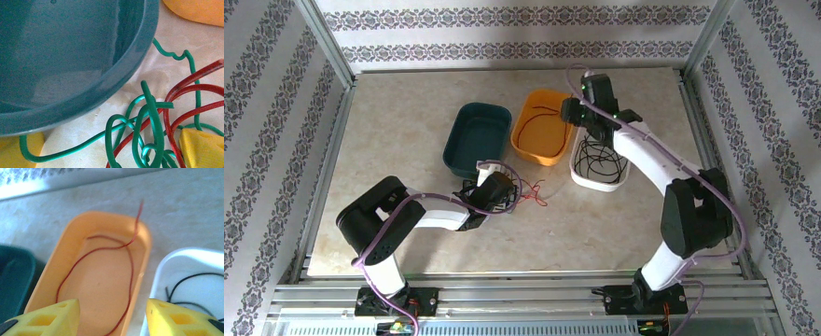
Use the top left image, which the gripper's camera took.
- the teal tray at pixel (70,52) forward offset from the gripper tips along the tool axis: 47 millimeters
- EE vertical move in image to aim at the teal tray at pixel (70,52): up
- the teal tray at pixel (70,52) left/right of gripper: left
